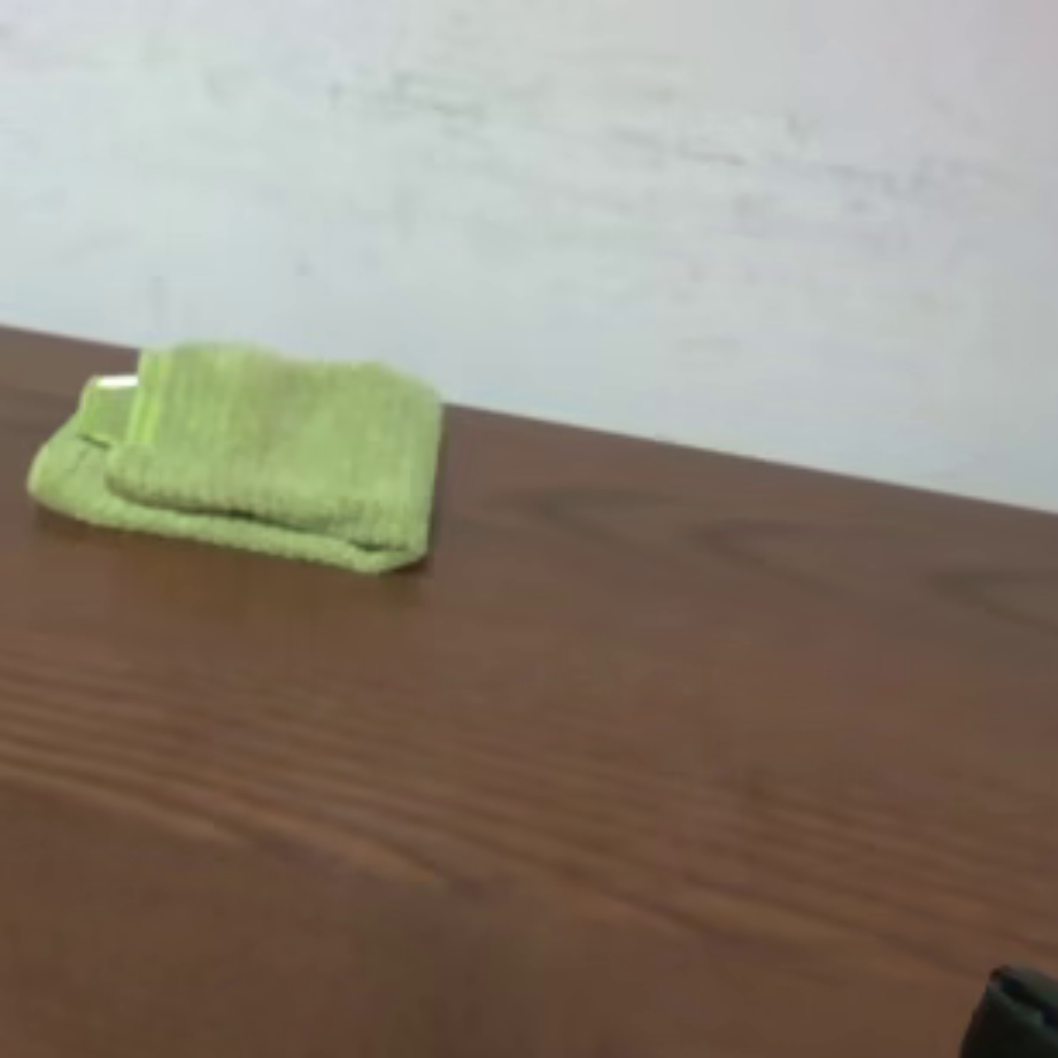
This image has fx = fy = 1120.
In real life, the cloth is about 6.2 in long.
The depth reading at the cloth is 19.0 in.
